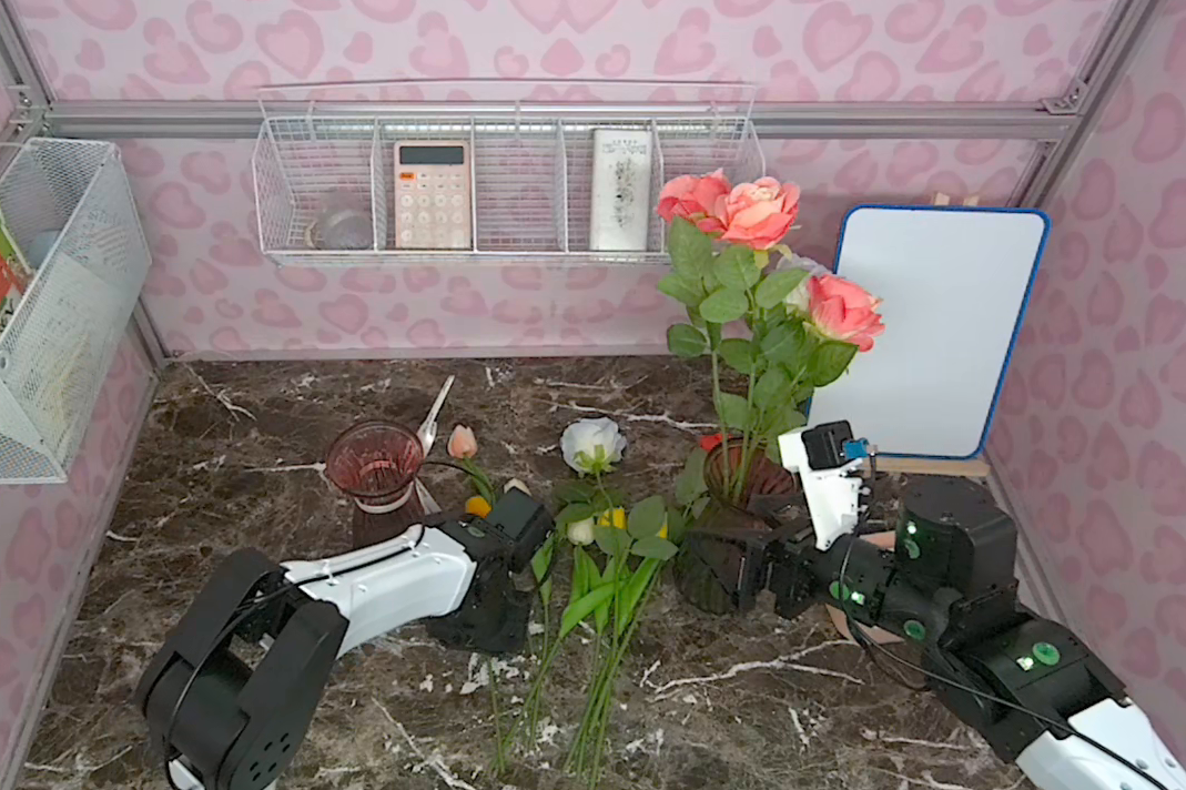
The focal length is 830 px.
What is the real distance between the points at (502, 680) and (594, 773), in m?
0.138
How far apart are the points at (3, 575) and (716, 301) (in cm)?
81.8
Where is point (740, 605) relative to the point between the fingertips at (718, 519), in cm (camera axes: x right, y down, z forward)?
-0.5, 5.5, -8.6
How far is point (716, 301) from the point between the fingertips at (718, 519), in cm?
19.8
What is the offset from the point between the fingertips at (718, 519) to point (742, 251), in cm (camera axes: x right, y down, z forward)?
2.0, -23.2, -0.5
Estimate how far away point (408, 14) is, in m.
0.907
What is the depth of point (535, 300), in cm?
120.2
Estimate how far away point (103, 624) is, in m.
0.969
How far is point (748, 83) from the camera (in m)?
0.962
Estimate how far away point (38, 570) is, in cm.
98.9
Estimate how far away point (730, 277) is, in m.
0.742
